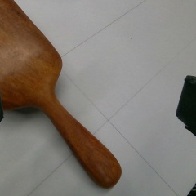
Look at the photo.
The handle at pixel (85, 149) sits one hundred fifty-seven millimetres from the camera.
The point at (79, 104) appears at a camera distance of one hundred ninety-three millimetres.
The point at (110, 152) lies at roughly one hundred eighty-three millimetres from the camera.
